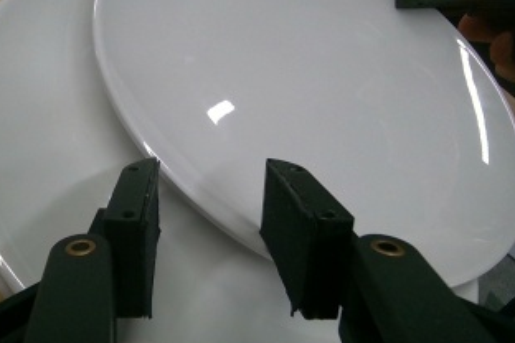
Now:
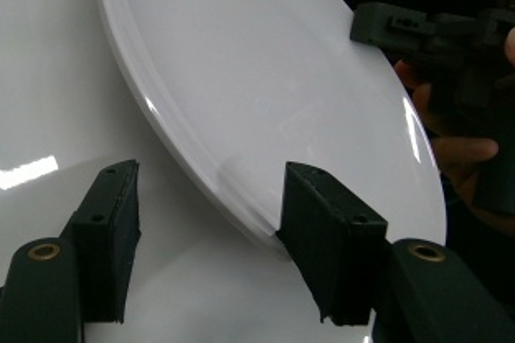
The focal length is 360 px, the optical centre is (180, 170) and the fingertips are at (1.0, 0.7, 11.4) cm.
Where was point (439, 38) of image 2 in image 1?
out of view
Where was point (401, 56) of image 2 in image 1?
[466, 10]
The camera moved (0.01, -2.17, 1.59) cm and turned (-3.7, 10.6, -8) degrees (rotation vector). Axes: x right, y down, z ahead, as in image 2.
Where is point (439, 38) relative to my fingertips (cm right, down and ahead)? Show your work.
Match in image 1: out of view, so can't triangulate
Estimated depth ≈ 20.6 cm
Right of the camera ≈ 15.1 cm
Down from the camera ≈ -7.6 cm
From the fingertips = (right, down, depth) - fingertips = (15.1, -7.6, 20.6) - (1.0, 0.7, 11.4) = (14.1, -8.3, 9.2) cm
Would closing now pinch that exact spot? no
